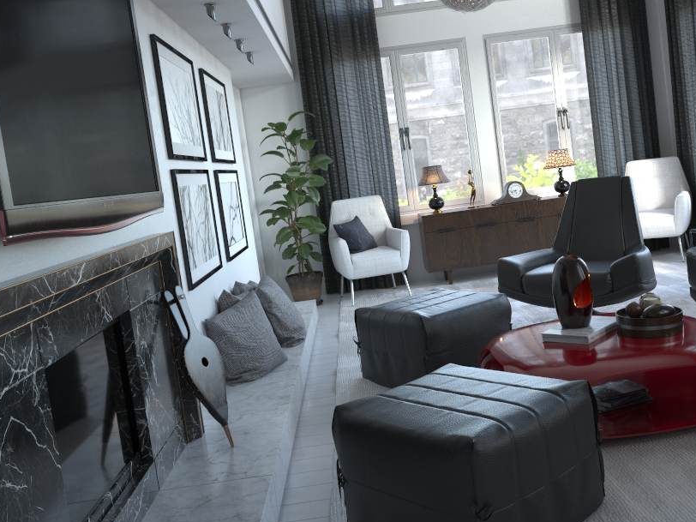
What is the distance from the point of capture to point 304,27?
253 inches

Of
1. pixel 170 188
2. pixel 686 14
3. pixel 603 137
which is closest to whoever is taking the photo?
pixel 170 188

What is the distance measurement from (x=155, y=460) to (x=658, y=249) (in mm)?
5433

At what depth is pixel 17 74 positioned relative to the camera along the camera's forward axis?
1.52 metres

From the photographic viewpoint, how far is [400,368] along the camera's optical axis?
11.6 ft

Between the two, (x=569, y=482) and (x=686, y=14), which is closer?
(x=569, y=482)

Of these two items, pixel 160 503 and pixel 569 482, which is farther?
pixel 160 503

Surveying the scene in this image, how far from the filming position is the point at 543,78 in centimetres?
663

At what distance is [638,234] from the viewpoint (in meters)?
4.31

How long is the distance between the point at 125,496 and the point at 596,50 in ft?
18.6

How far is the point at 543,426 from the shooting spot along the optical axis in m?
1.99

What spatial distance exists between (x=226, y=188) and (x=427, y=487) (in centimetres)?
294

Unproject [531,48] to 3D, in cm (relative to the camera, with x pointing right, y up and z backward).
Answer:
(162, 188, -660)

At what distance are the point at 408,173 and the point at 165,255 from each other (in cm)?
419

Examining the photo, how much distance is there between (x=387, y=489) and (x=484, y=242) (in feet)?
14.5

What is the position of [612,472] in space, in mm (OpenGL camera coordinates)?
(835, -668, -2395)

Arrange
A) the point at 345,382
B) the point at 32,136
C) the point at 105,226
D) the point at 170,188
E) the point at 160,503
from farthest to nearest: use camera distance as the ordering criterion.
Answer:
the point at 345,382
the point at 170,188
the point at 160,503
the point at 105,226
the point at 32,136

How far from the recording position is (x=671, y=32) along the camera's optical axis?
6.22m

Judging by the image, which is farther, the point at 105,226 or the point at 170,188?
the point at 170,188

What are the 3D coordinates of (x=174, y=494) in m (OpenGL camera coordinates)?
(-0.53, -0.71, -2.36)

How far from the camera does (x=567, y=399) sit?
6.84 ft

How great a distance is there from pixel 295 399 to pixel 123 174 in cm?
152

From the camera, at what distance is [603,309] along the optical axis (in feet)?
15.3
